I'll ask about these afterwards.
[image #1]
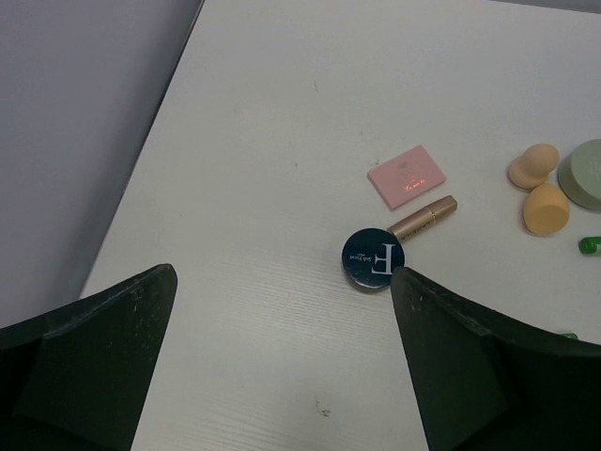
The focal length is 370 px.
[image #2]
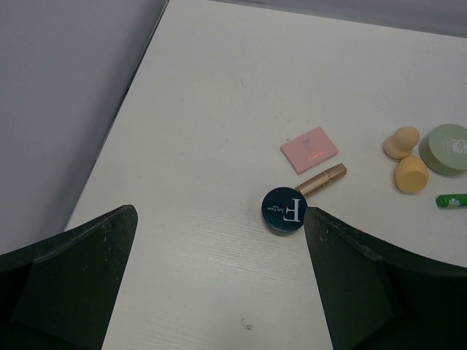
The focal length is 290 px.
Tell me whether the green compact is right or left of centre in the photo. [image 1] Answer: right
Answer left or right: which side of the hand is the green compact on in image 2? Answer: right
